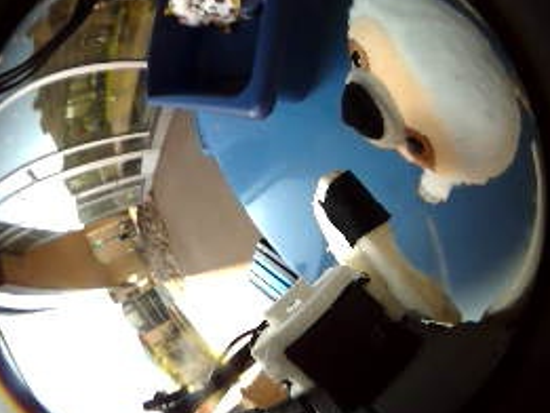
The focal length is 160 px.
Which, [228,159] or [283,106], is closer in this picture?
[283,106]

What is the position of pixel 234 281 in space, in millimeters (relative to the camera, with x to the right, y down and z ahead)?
(-513, 1015, 1992)

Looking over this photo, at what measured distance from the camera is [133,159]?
6.170 ft

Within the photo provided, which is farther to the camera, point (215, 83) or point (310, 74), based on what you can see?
point (215, 83)

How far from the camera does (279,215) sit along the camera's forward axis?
0.232 metres

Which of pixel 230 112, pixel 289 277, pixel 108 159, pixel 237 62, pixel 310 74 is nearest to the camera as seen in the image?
pixel 230 112

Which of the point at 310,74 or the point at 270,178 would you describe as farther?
the point at 270,178

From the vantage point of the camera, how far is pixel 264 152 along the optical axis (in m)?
0.205

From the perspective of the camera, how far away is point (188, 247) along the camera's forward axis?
269.3 centimetres

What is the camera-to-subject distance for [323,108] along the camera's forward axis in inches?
5.62

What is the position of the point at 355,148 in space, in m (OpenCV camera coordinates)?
(0.079, -0.055, 0.143)

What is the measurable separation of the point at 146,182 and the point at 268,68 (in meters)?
3.774

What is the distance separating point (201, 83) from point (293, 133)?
0.191 meters

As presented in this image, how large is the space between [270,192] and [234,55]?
20.3cm

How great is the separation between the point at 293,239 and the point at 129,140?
2.563 metres

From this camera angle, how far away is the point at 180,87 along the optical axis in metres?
0.188

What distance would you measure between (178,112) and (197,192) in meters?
1.015

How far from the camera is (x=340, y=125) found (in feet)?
0.464

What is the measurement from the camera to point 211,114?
0.760ft

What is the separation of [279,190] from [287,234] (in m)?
0.068

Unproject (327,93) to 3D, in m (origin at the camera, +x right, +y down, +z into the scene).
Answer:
(0.056, -0.109, 0.134)

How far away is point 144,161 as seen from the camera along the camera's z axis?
6.704ft

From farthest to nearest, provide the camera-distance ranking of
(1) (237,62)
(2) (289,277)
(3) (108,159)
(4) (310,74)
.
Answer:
(3) (108,159)
(2) (289,277)
(1) (237,62)
(4) (310,74)
